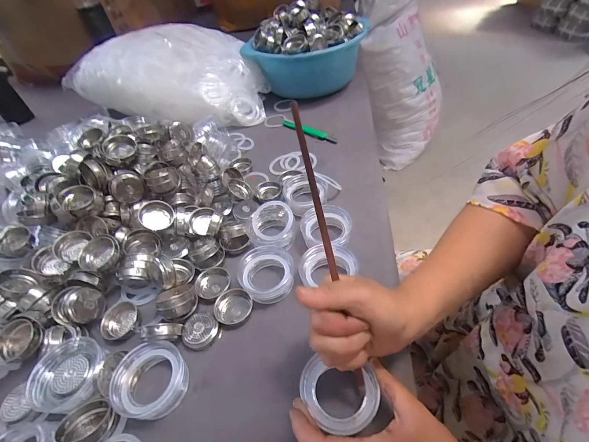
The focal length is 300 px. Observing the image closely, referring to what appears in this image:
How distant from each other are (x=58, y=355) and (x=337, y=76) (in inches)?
27.95

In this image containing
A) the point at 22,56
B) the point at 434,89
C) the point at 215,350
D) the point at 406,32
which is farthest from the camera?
the point at 434,89

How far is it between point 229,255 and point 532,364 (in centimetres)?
34.1

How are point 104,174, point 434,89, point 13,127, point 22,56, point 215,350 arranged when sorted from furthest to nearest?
1. point 434,89
2. point 22,56
3. point 13,127
4. point 104,174
5. point 215,350

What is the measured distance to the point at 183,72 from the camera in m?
0.65

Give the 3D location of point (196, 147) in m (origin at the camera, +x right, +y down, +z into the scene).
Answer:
(-0.174, -0.129, 0.528)

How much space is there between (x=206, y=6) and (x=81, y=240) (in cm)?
164.7

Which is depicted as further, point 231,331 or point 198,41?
point 198,41

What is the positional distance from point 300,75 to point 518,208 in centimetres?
53.6

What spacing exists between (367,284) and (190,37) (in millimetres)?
742

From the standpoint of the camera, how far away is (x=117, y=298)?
0.40m

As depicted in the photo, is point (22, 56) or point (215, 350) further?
point (22, 56)

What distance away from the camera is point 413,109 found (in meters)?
1.44

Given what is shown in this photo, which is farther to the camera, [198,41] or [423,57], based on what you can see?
[423,57]

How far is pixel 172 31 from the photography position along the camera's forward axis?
0.70 meters

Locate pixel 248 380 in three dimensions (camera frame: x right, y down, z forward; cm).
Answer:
(-4.7, 16.5, 30.9)

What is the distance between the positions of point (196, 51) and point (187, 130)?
25.2 centimetres

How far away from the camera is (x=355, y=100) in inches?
29.32

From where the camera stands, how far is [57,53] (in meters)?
0.99

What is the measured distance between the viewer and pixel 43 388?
11.49 inches

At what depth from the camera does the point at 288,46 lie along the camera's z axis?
0.65m

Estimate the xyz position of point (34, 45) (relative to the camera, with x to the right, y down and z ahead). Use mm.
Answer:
(-836, -566, 961)

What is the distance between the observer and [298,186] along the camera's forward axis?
488 millimetres
